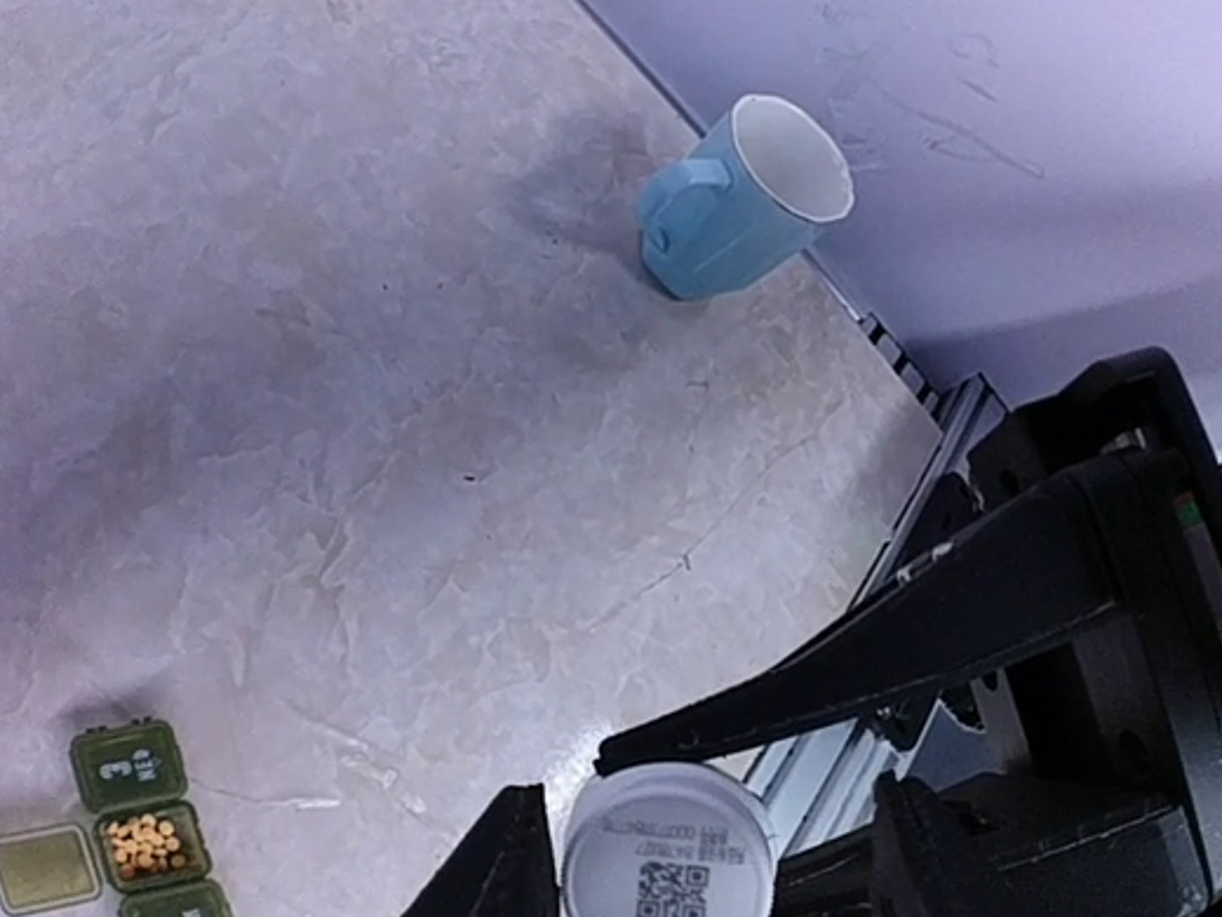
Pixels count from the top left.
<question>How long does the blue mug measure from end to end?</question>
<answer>Probably 0.13m.</answer>
